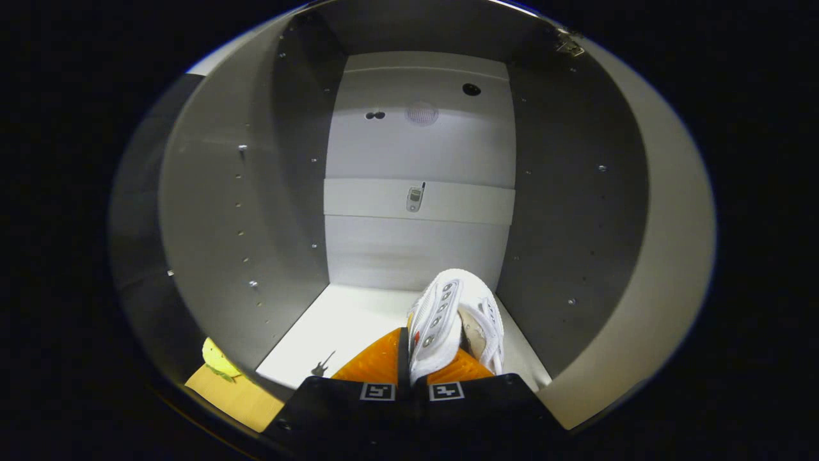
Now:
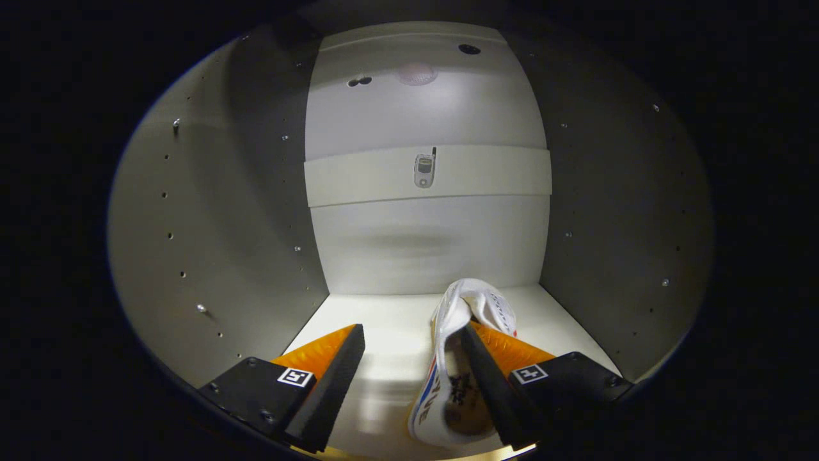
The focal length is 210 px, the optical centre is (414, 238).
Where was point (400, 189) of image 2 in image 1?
[394, 210]
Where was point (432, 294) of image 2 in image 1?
[406, 290]
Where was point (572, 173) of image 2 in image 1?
[527, 212]
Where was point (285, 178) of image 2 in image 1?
[310, 192]
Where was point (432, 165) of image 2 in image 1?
[421, 196]
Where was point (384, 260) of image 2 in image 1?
[375, 261]
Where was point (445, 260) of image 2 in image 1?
[421, 266]
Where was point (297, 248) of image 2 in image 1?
[313, 246]
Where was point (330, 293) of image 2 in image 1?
[331, 282]
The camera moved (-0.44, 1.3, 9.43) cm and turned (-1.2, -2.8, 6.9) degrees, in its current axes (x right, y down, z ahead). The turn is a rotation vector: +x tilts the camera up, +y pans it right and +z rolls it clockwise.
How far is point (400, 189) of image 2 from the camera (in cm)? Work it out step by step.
Match in image 1: (394, 210)
Lens distortion: too large to triangulate
Depth by eye ≈ 25.5 cm
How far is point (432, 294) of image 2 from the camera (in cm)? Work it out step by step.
Match in image 1: (406, 290)
Lens distortion: too large to triangulate
Depth by eye ≈ 29.8 cm
